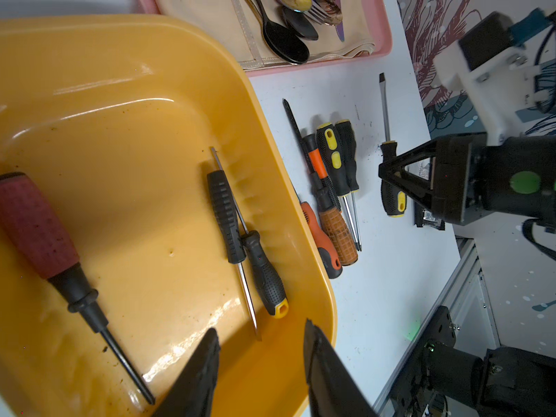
Query: how far is the red-handled screwdriver at (31,223) from the yellow end cap at (282,310) in real life
Give it in millimeters.
Result: 181
Query: Has the yellow end cap at (282,310) got more than 400 millimetres of space between it and the camera? Yes or no?
Result: no
Query: Work out how far the surface at (138,204) is from the camera's viewpoint. Give it in millimeters.
Result: 161
Query: Depth reading at the slim black ribbed screwdriver at (223,212) in millimeters?
Result: 186
Query: Which is nearer to the camera, would you say: the surface at (522,351) or the red-handled screwdriver at (31,223)?
Result: red-handled screwdriver at (31,223)
Query: Which is at a greater distance from the camera, the surface at (74,27) or the surface at (164,104)?
Result: surface at (164,104)
